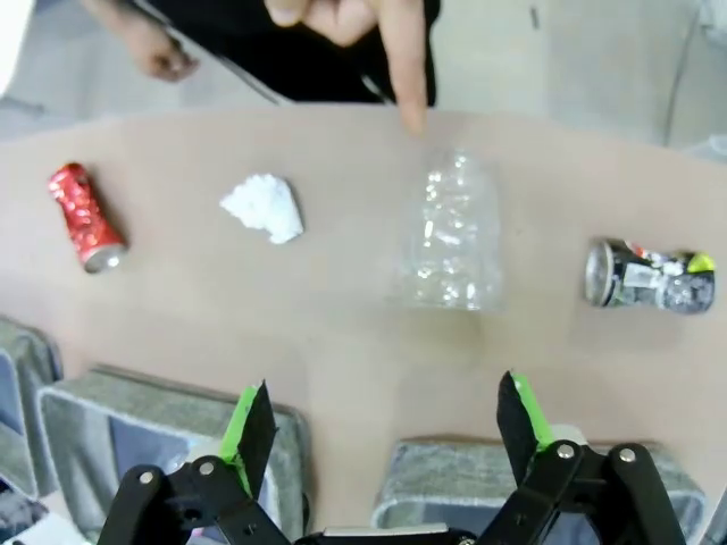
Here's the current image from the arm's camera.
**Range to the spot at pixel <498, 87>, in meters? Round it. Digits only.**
1.09

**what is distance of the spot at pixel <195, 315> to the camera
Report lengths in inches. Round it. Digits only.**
15

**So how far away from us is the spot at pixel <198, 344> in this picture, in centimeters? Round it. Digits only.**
38

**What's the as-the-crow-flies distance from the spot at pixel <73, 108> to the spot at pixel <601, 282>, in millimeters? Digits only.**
2048

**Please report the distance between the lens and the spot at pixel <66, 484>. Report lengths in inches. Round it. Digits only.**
14

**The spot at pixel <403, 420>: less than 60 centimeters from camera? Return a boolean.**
true

